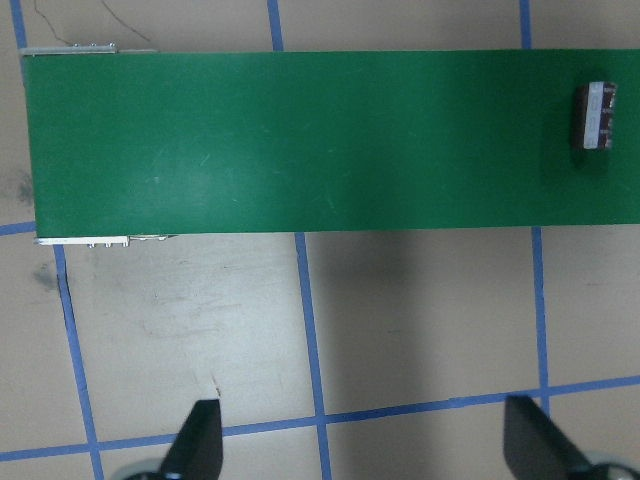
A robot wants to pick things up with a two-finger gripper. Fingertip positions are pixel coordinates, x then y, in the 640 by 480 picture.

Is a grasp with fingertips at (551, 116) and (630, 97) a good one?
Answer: Yes

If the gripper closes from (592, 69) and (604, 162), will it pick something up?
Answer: Yes

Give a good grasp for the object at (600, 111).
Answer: [[565, 120], [616, 114]]

